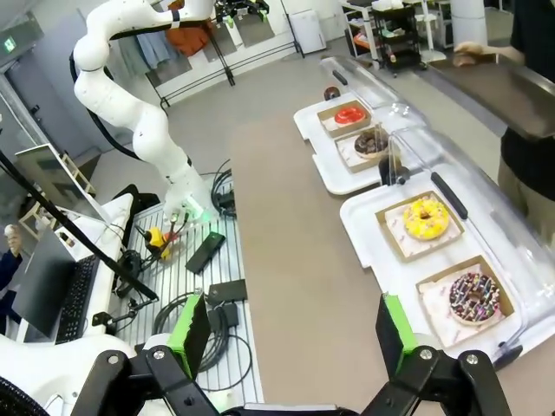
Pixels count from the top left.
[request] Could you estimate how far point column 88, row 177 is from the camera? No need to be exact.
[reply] 147in from the camera.
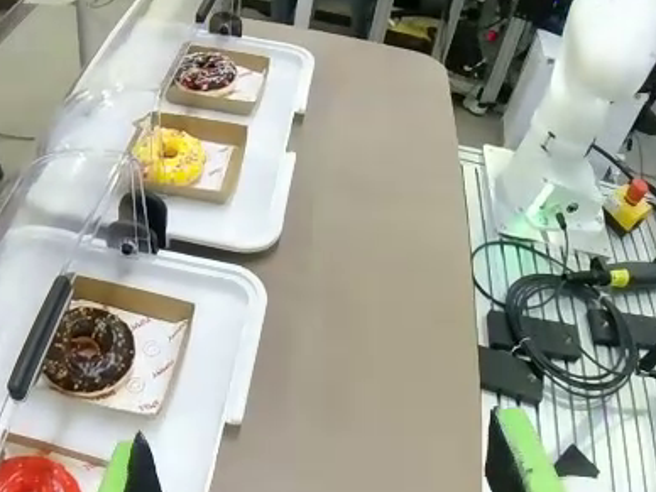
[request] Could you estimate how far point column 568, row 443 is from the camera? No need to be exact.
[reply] 30in from the camera.
